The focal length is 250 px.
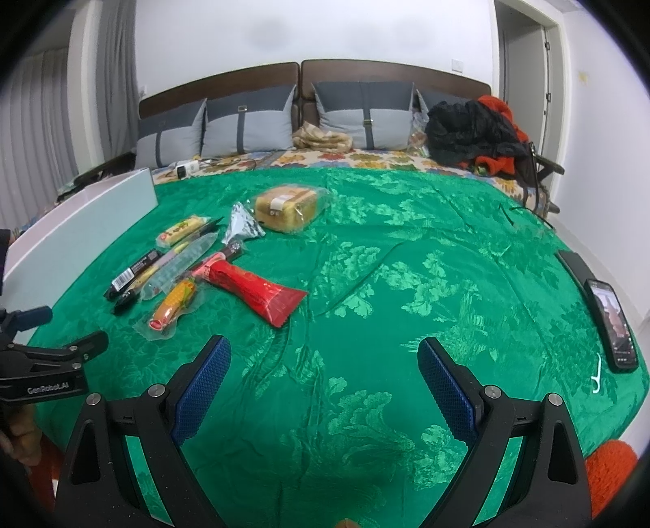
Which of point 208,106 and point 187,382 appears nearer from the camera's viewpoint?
point 187,382

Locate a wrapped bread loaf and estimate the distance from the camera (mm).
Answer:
(286, 207), 333 mm

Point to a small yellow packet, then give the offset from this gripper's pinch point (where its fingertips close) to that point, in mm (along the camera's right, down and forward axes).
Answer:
(185, 229), offset (-222, -101, 230)

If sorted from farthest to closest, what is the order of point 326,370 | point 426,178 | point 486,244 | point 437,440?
point 426,178
point 486,244
point 326,370
point 437,440

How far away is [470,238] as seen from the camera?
338 mm

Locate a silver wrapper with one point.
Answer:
(241, 226)

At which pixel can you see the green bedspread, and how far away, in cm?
(406, 252), 31.1 cm

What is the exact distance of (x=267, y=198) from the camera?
348 millimetres

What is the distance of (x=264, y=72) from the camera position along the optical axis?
1.199 metres

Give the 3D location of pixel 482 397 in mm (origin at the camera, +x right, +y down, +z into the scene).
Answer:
(53, 43, 63)

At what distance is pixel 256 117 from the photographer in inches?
47.18

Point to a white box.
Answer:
(81, 227)

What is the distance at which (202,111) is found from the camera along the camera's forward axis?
125.7cm

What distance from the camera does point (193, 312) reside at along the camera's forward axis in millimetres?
228

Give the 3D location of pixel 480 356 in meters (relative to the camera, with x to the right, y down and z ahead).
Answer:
(0.140, 0.077, 0.181)

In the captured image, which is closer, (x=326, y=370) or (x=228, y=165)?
(x=326, y=370)

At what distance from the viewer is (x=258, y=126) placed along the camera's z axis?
1.212 metres

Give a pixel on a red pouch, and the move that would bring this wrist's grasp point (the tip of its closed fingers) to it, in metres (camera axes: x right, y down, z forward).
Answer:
(260, 291), offset (-0.057, -0.017, 0.092)

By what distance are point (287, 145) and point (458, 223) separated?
1.166 m

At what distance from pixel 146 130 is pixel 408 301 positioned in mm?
1940

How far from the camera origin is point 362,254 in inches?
12.19

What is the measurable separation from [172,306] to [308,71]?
5.201ft

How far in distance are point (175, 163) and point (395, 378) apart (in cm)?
157.4
